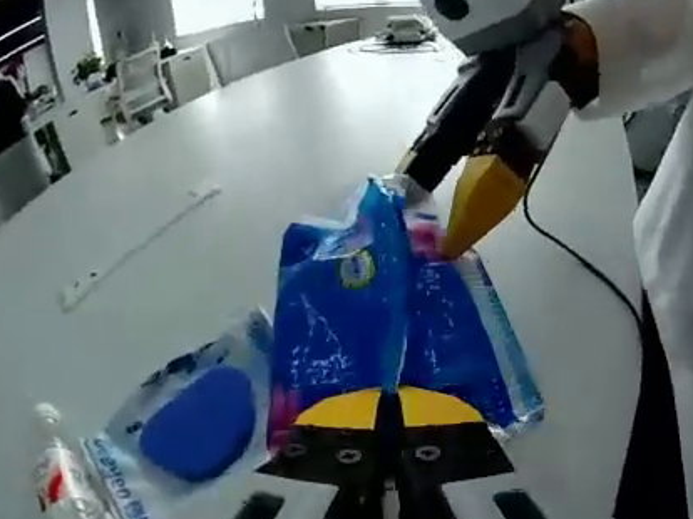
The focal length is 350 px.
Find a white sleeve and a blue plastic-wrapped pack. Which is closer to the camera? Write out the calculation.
White sleeve: pixel (635, 59), depth ≈ 18.0 cm
Blue plastic-wrapped pack: pixel (374, 312), depth ≈ 13.4 cm
Depths: 13.4 < 18.0
Closer: blue plastic-wrapped pack
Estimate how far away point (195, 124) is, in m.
0.752
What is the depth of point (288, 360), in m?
0.135
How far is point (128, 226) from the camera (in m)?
0.426
